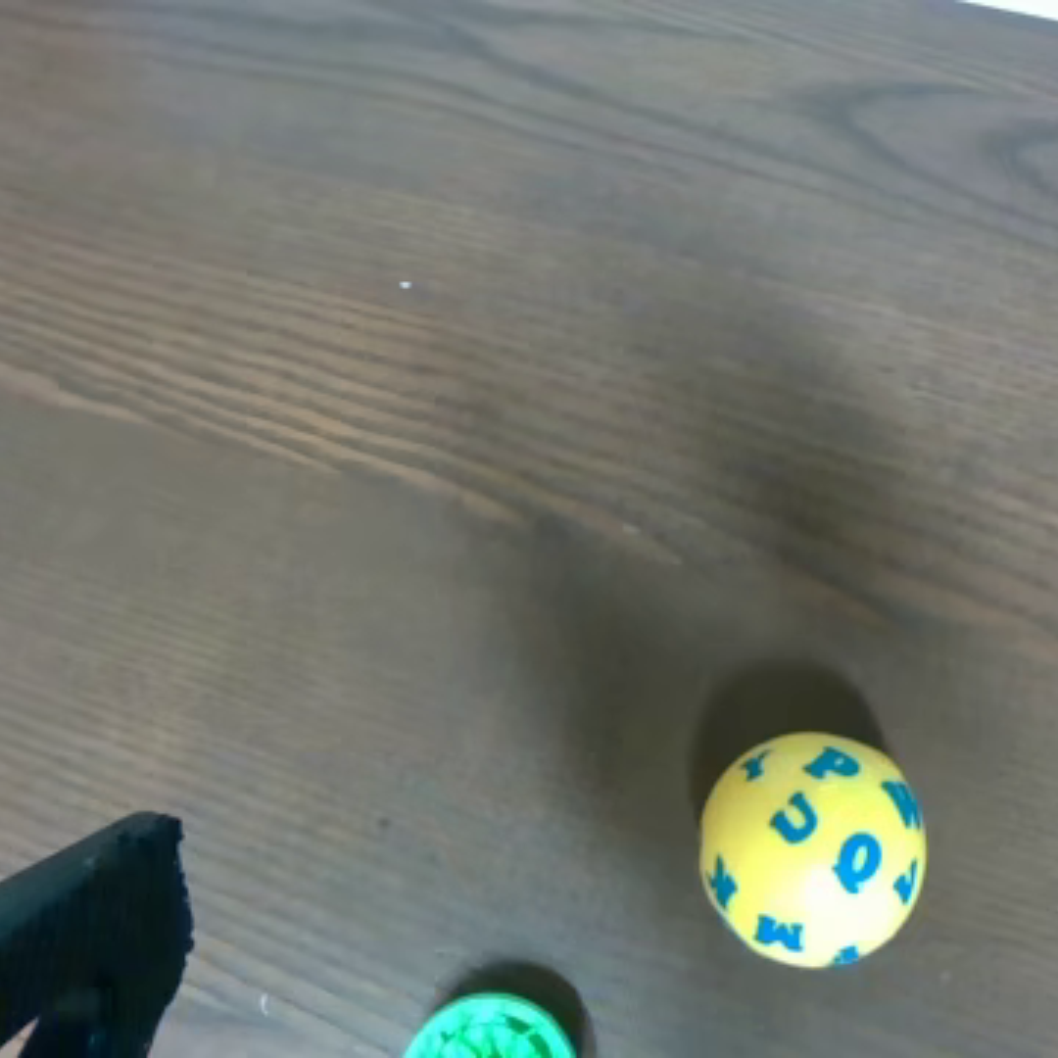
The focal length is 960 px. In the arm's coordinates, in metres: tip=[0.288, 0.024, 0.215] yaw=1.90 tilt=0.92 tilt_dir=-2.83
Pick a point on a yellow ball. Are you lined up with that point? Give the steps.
Yellow ball: at (809, 818)
Where the gripper would land if lowered vertically: (598, 960)
Offset right in the image ≈ 0.055 m
Offset up in the image ≈ 0.033 m
Image right, in the arm's axes = (cos(yaw), sin(yaw)) = (cos(1.90), sin(1.90)) = (-0.323, 0.946)
Image up, in the arm's axes = (-sin(yaw), cos(yaw)) = (-0.946, -0.323)
Move = offset right × image right + offset up × image up = 0.055 × (-0.323, 0.946) + 0.033 × (-0.946, -0.323) = (-0.049, 0.041) m
New position = tip + move = (0.288, 0.024) + (-0.049, 0.041) = (0.239, 0.065) m
Distance to move = √((-0.049)² + 0.041²) = 0.064 m
Lined up (within 0.02 m)? 0.064 ≥ 0.02, so no
